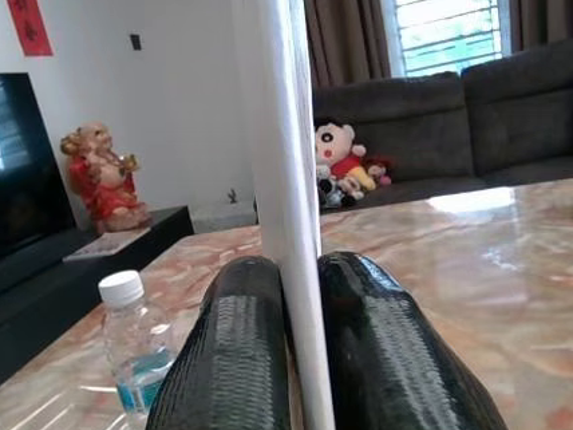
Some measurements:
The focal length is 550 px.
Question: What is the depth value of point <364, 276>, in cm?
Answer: Depth: 8.1 cm.

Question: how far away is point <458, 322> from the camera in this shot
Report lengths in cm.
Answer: Looks like 49.8 cm.

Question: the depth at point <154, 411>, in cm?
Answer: Estimated at 6.4 cm.

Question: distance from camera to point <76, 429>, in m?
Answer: Point <76, 429> sits about 0.447 m away.

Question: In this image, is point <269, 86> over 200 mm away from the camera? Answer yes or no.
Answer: No.

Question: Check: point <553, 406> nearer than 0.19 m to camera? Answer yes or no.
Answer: No.

